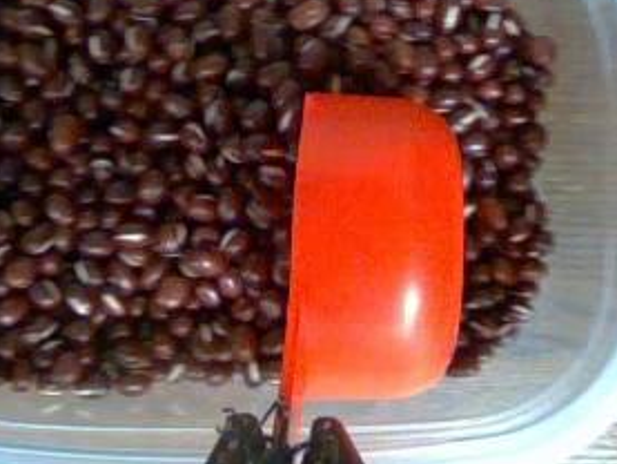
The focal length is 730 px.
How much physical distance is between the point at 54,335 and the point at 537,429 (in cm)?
9.8

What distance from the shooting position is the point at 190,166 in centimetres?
15.2

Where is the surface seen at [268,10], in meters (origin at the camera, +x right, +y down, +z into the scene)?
(-0.009, -0.047, 0.152)

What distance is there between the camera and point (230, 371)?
0.159 meters

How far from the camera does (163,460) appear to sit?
0.435ft

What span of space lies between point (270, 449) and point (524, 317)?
0.313 feet

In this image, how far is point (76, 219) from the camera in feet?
0.503

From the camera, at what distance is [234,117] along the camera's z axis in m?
0.152

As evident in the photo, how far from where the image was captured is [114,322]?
0.510 feet

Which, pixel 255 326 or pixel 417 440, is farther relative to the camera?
pixel 255 326

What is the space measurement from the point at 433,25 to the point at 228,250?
6.7 centimetres

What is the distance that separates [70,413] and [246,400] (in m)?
0.038

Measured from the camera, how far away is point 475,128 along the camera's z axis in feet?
0.527

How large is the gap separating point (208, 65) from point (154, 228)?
0.119 ft

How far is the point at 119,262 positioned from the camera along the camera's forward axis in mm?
156

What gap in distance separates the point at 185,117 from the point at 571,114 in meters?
0.081

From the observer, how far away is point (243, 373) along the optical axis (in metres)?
0.159

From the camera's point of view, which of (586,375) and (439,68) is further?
(439,68)

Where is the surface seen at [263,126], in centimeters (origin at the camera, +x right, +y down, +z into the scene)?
(-0.9, -2.2, 15.2)

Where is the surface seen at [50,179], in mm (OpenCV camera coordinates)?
(-55, -11, 153)
